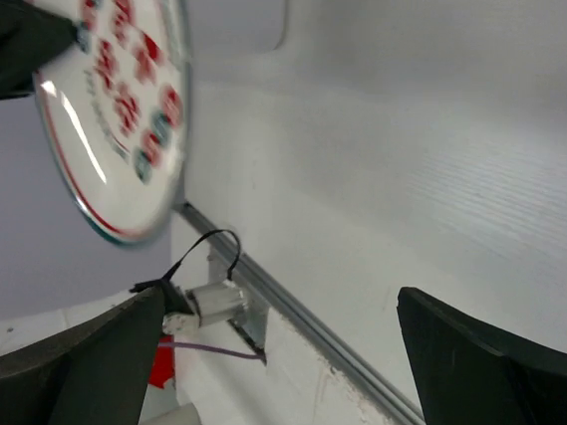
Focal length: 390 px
**Question:** How far must the end effector move forward until its tips are level with the metal strip at (x=369, y=381)?
**Answer:** 8.5 cm more.

**Question:** how much to nudge the hand left or right for the metal strip at (x=369, y=381)
**Answer:** 9.7 cm right, more or less.

